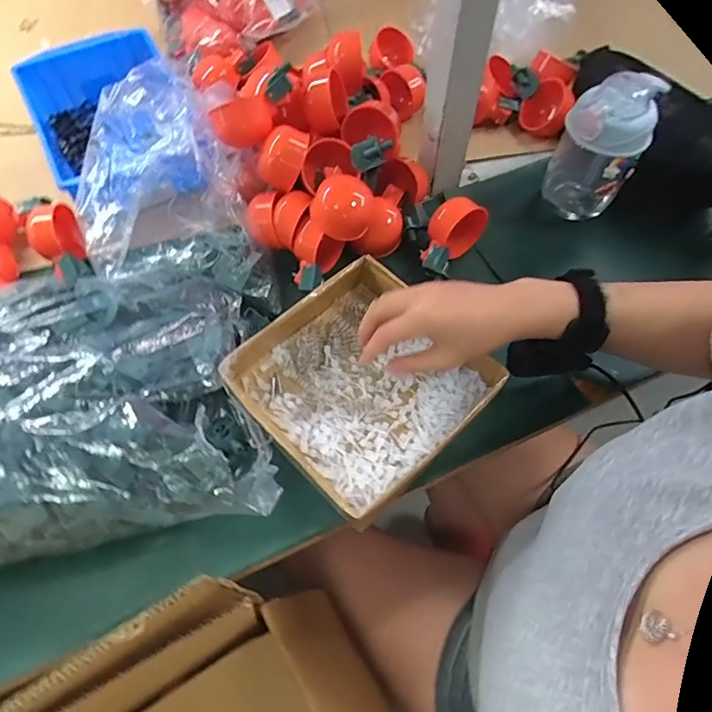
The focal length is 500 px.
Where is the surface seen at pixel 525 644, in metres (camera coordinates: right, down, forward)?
(0.096, 0.165, 0.287)

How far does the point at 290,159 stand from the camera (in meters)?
0.510

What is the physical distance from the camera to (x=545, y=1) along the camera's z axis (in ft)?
2.157

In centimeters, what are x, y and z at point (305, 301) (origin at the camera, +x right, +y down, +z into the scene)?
(-4.9, -5.3, 48.2)

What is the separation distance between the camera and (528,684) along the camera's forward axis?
0.266 meters

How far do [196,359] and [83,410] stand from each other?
0.103 metres

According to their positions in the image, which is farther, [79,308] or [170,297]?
[170,297]

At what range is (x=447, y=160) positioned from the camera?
631 mm

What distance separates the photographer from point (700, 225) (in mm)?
573

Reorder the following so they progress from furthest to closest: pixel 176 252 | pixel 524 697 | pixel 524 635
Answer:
pixel 176 252, pixel 524 635, pixel 524 697

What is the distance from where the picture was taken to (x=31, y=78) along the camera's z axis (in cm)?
62.4

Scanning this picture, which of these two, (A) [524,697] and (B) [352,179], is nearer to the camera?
(A) [524,697]

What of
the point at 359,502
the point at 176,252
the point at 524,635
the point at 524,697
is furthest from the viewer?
the point at 176,252

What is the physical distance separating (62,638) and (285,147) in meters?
0.480

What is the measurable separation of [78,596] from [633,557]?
0.414 meters

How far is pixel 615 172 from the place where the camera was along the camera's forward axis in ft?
1.691

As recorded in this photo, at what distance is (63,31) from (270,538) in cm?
84.0

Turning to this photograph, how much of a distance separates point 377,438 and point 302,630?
21.0 cm

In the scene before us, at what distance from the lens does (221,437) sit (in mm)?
448

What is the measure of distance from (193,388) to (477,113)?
505 millimetres

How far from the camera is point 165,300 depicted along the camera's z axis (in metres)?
0.488

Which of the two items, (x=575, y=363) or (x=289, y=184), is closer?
(x=575, y=363)

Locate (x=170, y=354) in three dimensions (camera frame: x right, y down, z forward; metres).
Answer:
(-0.163, -0.001, 0.438)
